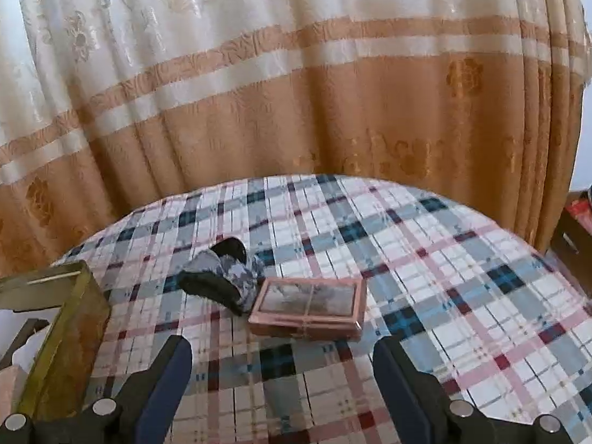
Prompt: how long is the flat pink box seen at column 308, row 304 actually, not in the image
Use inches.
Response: 2.9 inches

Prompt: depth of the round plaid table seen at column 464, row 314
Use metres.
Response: 0.181 metres

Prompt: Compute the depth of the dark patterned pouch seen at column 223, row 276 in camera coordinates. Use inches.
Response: 9.0 inches

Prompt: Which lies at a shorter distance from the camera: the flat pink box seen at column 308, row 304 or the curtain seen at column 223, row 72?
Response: the flat pink box

